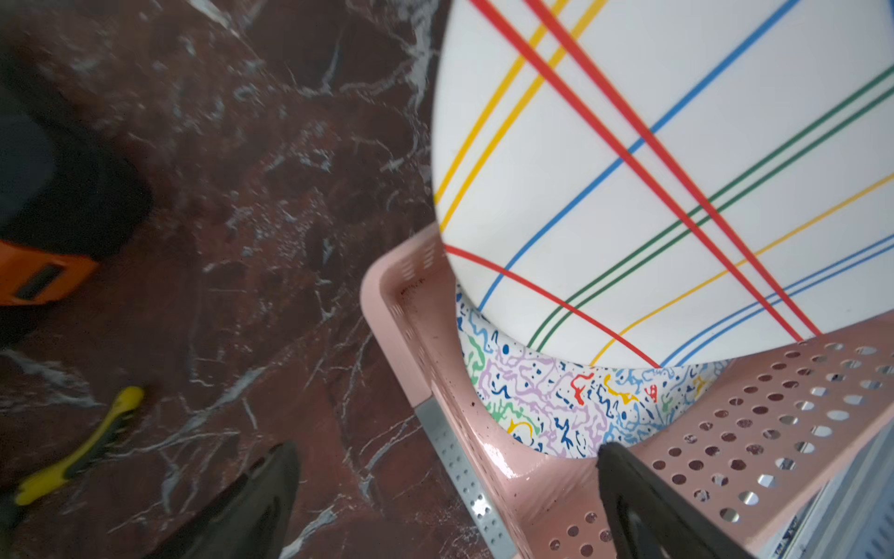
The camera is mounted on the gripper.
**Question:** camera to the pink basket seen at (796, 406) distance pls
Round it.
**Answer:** 20 cm

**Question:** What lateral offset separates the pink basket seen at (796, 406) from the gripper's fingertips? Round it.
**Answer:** 23 cm to the right

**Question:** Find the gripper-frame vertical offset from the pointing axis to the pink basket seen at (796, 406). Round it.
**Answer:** 7 cm down

